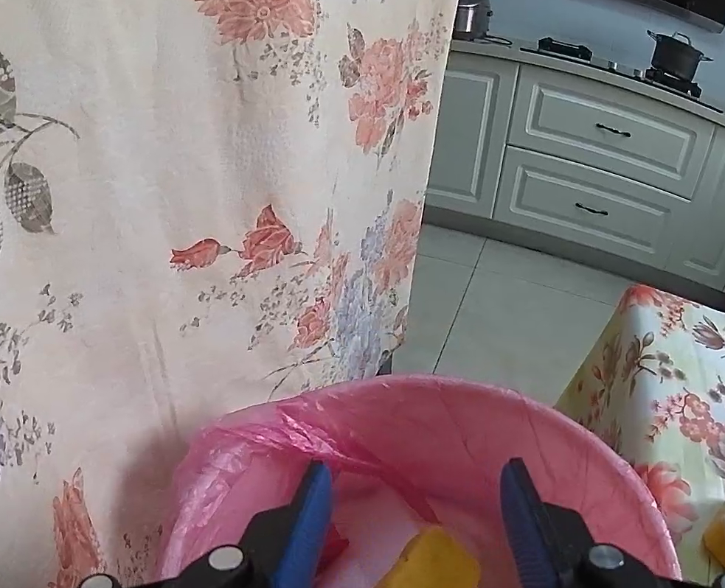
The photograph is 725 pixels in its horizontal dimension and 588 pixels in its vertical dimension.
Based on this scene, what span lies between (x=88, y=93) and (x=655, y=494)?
1.312 feet

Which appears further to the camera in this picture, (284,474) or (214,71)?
(284,474)

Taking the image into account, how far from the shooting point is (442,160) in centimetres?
169.6

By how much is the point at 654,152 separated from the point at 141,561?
1741 mm

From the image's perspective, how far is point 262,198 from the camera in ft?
0.856

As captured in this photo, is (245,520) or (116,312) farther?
(245,520)

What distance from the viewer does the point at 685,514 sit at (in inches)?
9.23

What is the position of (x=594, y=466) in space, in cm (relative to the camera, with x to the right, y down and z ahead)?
(12.2, 8.9, 20.5)

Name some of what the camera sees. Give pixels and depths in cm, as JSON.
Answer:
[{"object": "yellow sponge block", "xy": [427, 583], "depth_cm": 21.0}]

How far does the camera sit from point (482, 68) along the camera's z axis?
1444 millimetres

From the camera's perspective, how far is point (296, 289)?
1.039 ft

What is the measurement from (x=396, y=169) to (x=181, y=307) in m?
0.322

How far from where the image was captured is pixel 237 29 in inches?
7.70

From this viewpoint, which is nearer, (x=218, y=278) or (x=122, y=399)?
(x=122, y=399)

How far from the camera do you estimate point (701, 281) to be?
1459 mm

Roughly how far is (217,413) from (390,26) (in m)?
0.349

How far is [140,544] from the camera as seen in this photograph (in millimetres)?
209

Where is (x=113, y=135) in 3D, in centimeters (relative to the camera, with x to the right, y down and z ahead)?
(-10.4, -6.9, 16.2)
